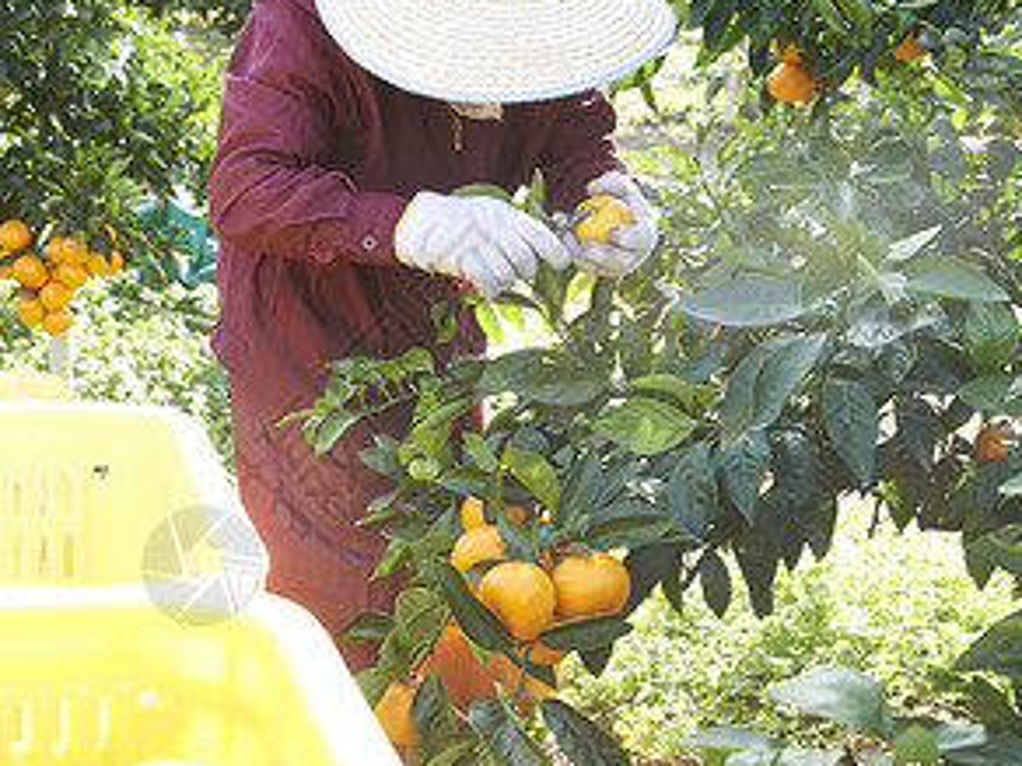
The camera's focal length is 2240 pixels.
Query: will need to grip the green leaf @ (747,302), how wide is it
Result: That'd be about 0.04 m.
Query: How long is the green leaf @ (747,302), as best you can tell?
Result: About 0.10 m, I think.
